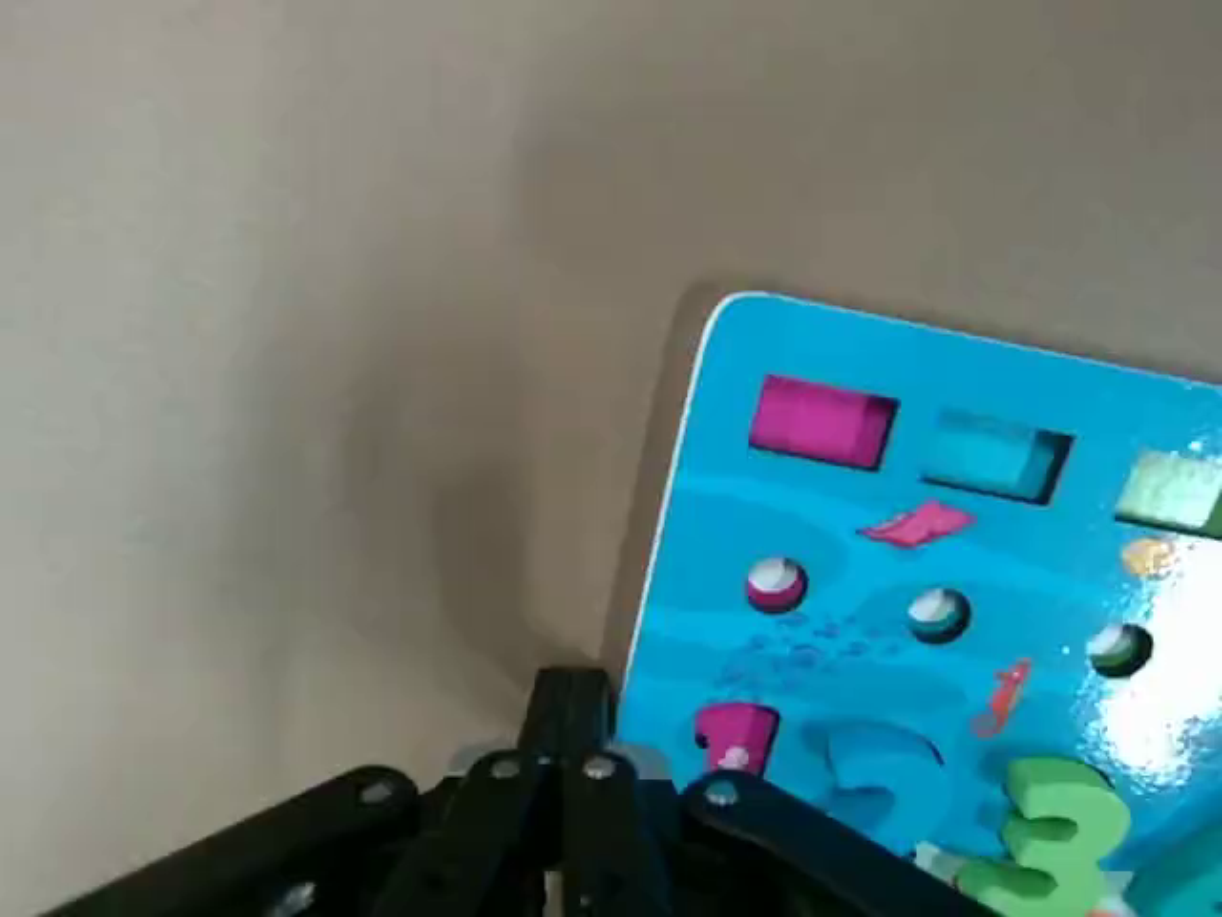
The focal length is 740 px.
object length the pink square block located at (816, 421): 2.4 centimetres.
